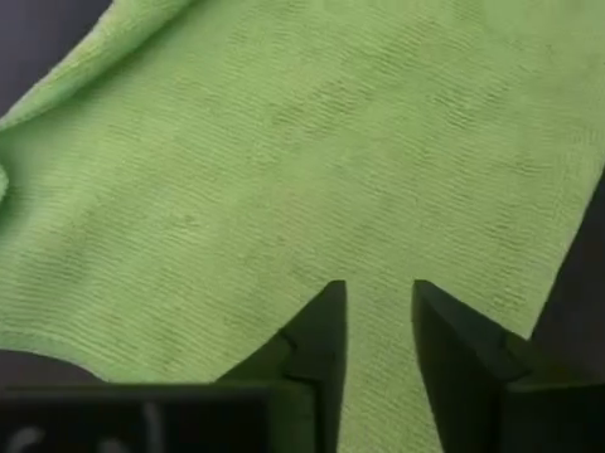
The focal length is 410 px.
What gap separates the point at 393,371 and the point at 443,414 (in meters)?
0.06

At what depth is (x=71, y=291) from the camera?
15.5 cm

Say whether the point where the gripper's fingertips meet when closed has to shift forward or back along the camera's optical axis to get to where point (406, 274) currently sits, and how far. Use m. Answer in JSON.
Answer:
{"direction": "forward", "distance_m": 0.030}

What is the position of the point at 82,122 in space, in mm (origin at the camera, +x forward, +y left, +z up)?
(165, 84, 40)

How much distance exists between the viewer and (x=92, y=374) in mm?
149

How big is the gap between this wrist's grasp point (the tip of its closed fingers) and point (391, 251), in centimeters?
3.6

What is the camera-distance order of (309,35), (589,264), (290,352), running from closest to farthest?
(290,352), (589,264), (309,35)

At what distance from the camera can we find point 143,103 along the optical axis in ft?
0.53

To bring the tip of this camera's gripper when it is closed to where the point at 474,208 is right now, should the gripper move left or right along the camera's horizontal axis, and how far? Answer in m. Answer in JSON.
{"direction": "right", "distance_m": 0.039}

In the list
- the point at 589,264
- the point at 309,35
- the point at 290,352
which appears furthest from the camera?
the point at 309,35

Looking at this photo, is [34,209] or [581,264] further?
[34,209]

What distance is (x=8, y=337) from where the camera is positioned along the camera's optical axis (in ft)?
0.52

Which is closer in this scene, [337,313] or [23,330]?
[337,313]

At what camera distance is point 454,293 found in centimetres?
13.3

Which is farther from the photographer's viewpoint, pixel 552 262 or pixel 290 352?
pixel 552 262

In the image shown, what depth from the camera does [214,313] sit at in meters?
0.15

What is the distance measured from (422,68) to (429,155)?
0.03 metres

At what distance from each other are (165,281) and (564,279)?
0.14 m

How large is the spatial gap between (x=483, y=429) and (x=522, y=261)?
0.09 metres

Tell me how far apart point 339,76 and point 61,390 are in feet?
0.46

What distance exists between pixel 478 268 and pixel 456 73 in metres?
0.07

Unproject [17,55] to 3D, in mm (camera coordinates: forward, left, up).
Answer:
(179, 116, 70)

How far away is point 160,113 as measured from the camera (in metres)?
0.16

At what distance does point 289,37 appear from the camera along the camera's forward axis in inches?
6.17

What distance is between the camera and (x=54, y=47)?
0.18 metres

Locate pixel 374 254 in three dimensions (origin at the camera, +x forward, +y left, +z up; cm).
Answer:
(14.1, -2.6, -1.0)

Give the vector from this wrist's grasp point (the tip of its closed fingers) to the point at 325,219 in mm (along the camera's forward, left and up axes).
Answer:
(37, 13, 22)
